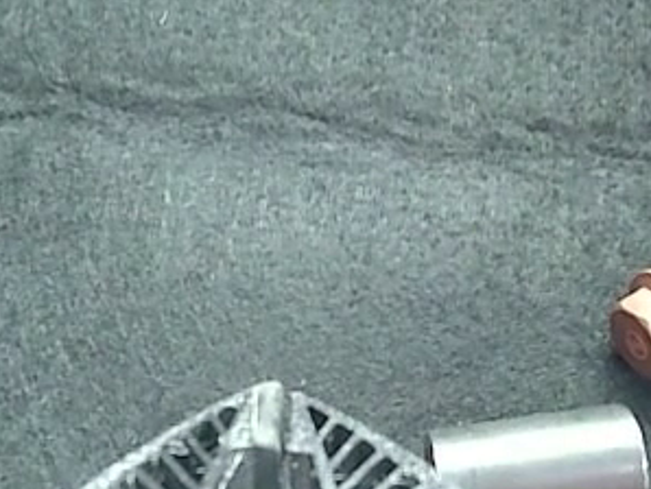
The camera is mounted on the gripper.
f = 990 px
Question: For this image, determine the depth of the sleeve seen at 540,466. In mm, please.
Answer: Around 144mm.

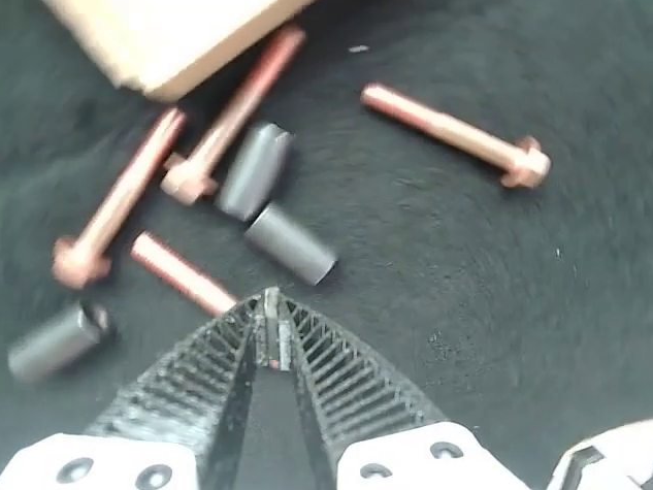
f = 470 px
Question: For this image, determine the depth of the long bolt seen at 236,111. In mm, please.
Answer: Around 161mm.

